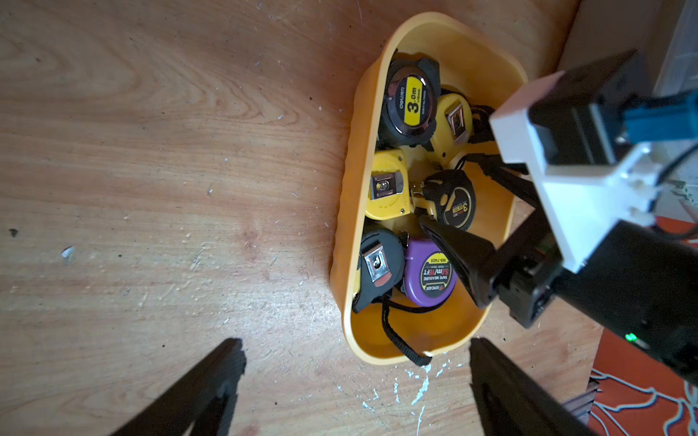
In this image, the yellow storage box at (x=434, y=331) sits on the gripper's right.
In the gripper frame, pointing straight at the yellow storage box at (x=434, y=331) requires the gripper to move down.
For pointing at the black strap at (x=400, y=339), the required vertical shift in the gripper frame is down.
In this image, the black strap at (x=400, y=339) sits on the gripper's right.
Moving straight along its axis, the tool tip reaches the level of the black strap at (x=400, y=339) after 7.6cm.
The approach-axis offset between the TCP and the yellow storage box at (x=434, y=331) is 10.2cm.
